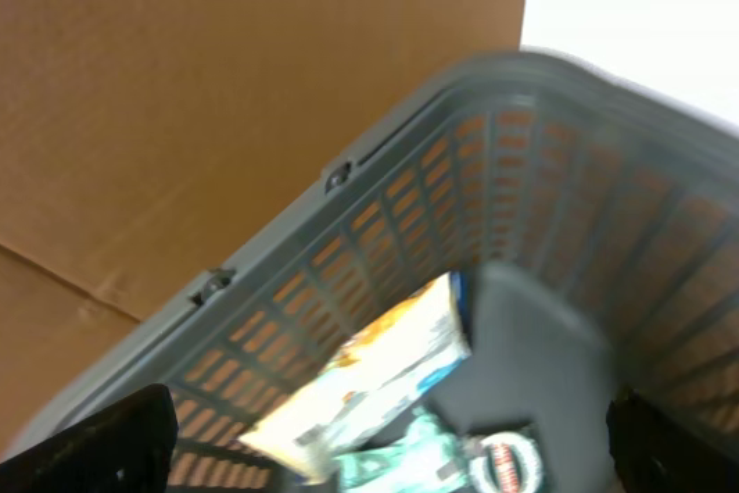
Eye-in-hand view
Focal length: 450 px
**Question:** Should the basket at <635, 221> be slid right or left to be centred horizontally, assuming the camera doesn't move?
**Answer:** Left.

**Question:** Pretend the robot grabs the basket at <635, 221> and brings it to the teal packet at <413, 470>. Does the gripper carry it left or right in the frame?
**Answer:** Left.

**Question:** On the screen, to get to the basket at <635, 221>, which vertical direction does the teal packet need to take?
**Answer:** Up.

